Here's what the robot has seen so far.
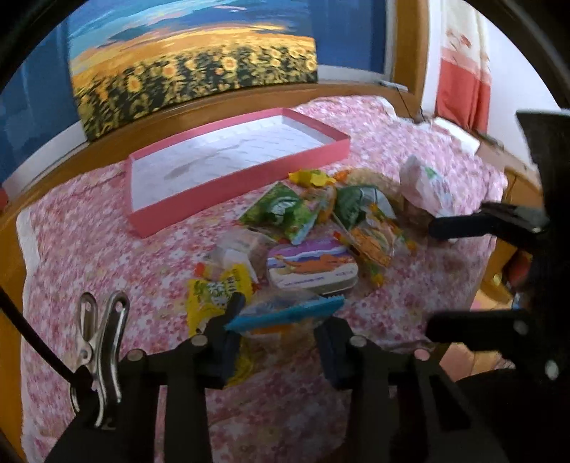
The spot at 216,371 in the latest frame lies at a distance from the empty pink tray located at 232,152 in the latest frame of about twenty-nine centimetres.
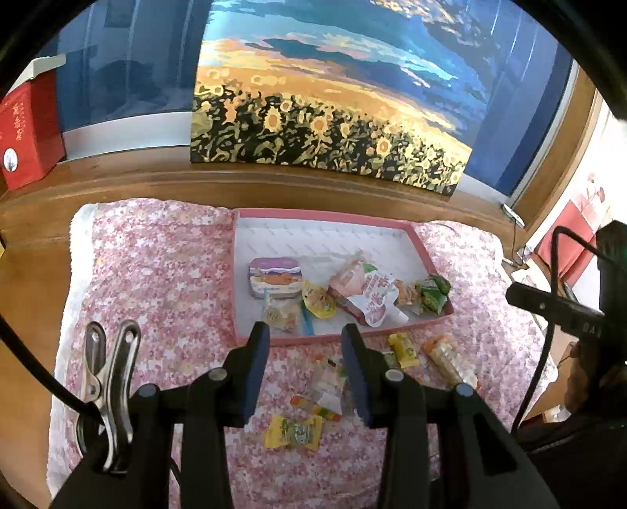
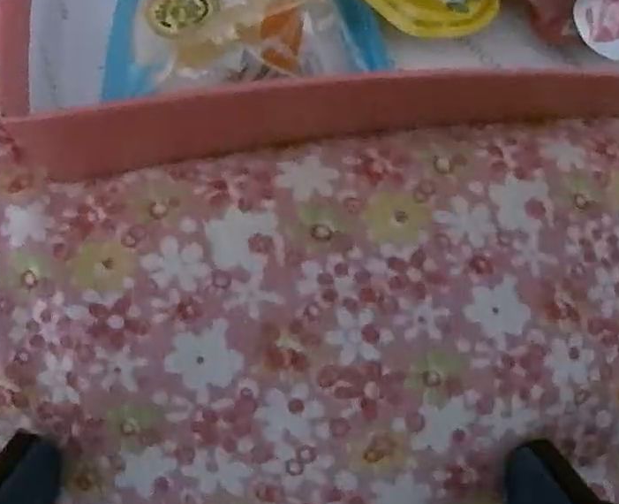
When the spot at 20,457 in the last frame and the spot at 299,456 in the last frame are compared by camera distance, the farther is the spot at 299,456 in the last frame.
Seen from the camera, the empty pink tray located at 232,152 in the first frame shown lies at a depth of twenty-nine centimetres.
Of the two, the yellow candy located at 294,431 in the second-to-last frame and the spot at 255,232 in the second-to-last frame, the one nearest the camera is the yellow candy located at 294,431 in the second-to-last frame.
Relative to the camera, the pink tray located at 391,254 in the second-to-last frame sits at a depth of thirty-six centimetres.
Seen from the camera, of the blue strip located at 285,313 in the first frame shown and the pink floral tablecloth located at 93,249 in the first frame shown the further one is the pink floral tablecloth.
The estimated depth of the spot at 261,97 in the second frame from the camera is twenty-four centimetres.
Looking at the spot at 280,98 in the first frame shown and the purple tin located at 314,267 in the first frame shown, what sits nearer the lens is the purple tin located at 314,267 in the first frame shown.
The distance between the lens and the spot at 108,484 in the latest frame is ten centimetres.
